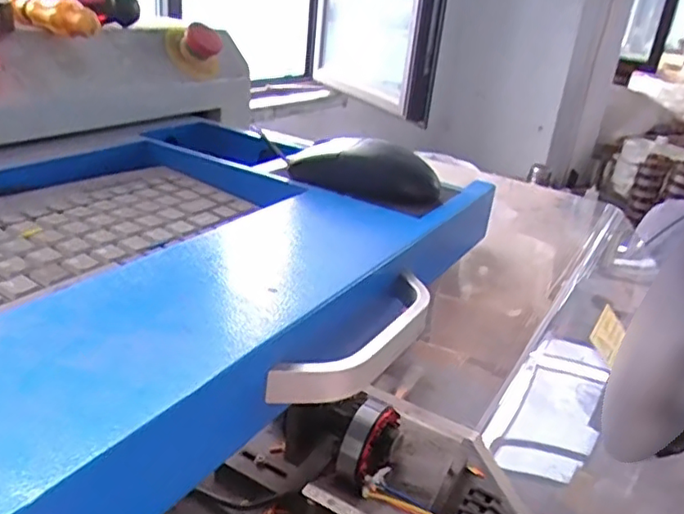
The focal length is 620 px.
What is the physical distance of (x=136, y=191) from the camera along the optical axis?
44.7 centimetres

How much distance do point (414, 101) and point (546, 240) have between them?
1.608 ft

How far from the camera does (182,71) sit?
1.915 ft

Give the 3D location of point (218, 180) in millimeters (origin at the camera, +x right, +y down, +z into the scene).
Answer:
(-98, -61, 490)

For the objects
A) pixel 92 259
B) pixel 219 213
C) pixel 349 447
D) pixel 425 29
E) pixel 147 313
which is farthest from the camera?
pixel 425 29

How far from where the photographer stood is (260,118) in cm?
168.4

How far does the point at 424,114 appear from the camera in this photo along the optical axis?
1.588 meters

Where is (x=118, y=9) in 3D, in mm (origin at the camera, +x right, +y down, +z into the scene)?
(-203, -225, 560)

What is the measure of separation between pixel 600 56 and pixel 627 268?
55.58 inches

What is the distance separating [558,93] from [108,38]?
2169 mm

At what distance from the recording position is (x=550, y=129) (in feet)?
7.816

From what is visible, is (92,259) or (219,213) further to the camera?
(219,213)

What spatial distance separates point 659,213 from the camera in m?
1.235

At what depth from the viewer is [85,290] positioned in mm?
285

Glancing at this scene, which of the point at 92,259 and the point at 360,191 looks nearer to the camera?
the point at 92,259

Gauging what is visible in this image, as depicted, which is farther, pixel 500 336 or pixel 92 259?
pixel 500 336

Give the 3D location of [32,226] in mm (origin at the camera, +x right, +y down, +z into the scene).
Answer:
(-189, -19, 377)

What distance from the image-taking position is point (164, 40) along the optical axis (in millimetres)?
579

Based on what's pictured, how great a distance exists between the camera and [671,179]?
1862 millimetres

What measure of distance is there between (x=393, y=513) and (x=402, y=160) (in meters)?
0.329

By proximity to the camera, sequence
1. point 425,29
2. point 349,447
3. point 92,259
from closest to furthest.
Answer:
point 92,259
point 349,447
point 425,29

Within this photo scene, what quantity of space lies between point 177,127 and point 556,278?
122.3cm

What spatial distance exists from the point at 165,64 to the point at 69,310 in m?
0.371
